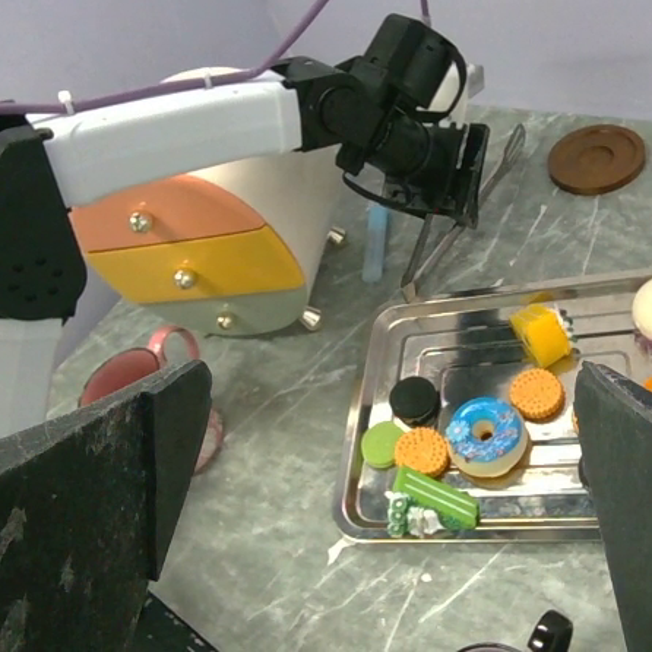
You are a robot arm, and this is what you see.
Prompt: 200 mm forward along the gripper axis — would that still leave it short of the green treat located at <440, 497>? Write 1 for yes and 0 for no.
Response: 0

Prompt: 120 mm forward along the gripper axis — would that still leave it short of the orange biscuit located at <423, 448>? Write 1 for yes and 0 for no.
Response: 1

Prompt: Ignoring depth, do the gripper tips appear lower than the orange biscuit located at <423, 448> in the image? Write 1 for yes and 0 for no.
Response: 0

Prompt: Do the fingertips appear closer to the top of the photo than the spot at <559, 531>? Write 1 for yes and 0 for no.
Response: 1

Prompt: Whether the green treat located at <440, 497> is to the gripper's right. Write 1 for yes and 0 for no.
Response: 1

